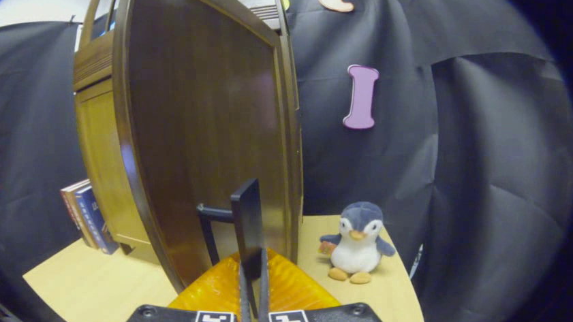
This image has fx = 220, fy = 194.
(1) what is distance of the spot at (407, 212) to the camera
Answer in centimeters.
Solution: The spot at (407, 212) has a depth from the camera of 91.7 cm.
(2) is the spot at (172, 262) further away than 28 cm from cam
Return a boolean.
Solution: false
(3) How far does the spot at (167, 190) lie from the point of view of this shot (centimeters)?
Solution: The depth of the spot at (167, 190) is 12.2 cm.
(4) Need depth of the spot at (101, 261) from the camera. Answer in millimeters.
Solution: Along the camera's viewing axis, the spot at (101, 261) is 420 mm out.
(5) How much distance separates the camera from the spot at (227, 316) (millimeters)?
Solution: From the viewpoint of this photo, the spot at (227, 316) is 62 mm away.
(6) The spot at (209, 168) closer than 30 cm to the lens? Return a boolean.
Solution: true
